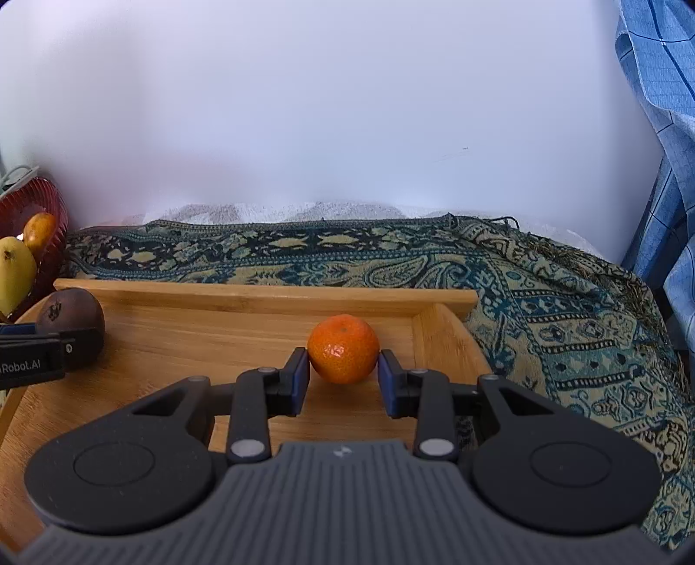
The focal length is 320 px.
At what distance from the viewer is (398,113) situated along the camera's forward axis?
1.063ft

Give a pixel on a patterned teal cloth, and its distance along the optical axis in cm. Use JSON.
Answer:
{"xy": [565, 313], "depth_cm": 21.5}

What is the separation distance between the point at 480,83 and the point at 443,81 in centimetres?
4.2

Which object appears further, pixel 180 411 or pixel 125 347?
pixel 125 347

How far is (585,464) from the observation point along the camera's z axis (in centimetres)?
4.2

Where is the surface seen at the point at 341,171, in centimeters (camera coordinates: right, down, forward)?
(-0.4, -12.9, 37.4)

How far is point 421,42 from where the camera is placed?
0.877 feet

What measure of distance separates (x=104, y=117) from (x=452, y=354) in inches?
20.36

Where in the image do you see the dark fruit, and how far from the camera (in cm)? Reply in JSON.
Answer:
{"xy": [70, 311], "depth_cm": 16.4}

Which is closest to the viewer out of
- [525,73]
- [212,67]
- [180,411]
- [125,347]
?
[180,411]

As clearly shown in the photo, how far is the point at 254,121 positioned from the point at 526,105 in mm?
320

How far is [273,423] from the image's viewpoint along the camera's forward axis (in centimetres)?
15.5

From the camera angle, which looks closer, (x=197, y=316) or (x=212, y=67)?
(x=197, y=316)

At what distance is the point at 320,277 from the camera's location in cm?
26.3

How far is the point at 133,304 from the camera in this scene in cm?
22.6

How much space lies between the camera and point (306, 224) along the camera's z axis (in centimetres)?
35.3

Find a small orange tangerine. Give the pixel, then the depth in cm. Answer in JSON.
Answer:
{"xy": [343, 348], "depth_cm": 13.7}

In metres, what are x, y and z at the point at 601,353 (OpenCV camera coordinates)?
(0.194, 0.057, 0.183)

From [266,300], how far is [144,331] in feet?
0.33

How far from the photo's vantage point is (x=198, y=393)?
77 millimetres
